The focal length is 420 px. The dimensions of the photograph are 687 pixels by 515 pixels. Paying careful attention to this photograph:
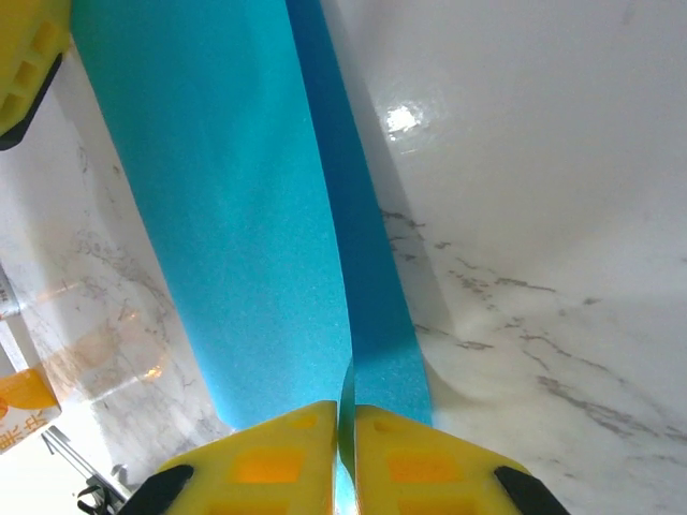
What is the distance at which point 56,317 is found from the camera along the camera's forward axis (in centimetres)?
29.1

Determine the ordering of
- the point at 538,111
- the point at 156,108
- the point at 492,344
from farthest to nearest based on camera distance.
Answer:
the point at 156,108, the point at 492,344, the point at 538,111

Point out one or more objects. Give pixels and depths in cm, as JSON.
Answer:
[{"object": "folded turquoise sheet", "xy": [236, 193], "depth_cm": 10.9}]

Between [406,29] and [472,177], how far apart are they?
2.7 centimetres

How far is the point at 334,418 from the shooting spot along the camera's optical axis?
0.08 meters

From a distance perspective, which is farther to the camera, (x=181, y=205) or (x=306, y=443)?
(x=181, y=205)

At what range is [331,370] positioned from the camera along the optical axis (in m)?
0.11

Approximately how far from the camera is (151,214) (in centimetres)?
14.5

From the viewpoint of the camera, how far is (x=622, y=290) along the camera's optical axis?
64mm

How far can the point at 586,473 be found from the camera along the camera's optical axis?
0.08 m

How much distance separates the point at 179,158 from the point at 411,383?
8.8 centimetres

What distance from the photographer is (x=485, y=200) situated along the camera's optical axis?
0.236 ft

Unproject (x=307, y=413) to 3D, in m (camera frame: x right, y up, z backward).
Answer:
(-0.007, -0.030, -0.083)

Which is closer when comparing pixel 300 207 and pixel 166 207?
pixel 300 207

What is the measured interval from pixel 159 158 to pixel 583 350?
121 millimetres

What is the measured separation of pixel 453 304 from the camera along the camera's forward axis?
84 mm

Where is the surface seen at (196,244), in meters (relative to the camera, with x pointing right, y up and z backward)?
(-0.046, 0.005, -0.132)

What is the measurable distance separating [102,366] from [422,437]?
0.26m
